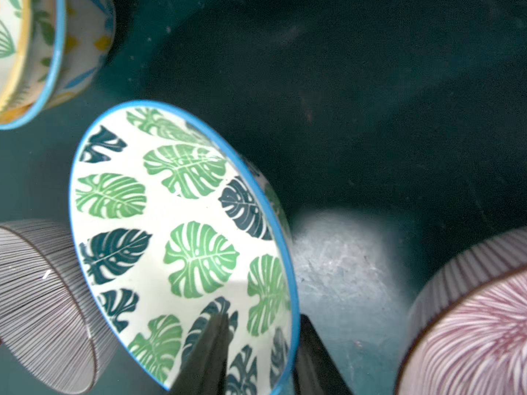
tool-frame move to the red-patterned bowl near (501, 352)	4.2 inches to the right / 0.7 inches down / 0.1 inches forward
